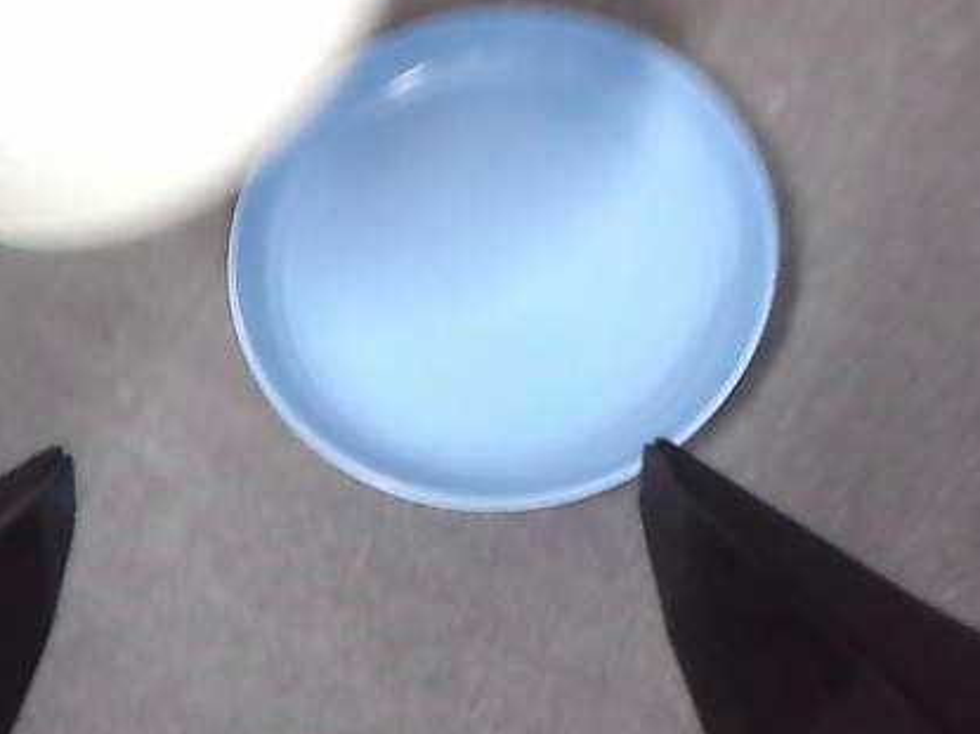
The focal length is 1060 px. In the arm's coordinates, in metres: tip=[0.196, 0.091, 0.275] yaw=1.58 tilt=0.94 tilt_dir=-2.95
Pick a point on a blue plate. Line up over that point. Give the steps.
Blue plate: pixel (504, 267)
Going straight down, the gripper lands at: (543, 732)
Error right in the picture ≈ -0.001 m
Error up in the picture ≈ 0.160 m
Picture right, in the arm's axes = (cos(yaw), sin(yaw)) = (cos(1.58), sin(1.58)) = (-0.009, 1.000)
Picture up, in the arm's axes = (-sin(yaw), cos(yaw)) = (-1.000, -0.009)
Move = error right * picture right + error up * picture up = -0.001 * (-0.009, 1.000) + 0.160 * (-1.000, -0.009) = (-0.160, -0.002) m
Target = tip + move = (0.196, 0.091) + (-0.160, -0.002) = (0.036, 0.089) m
Distance to move = sqrt((-0.160)^2 + (-0.002)^2) = 0.160 m
Lined up before the move (within 0.02 m)? 0.160 >= 0.02, so no
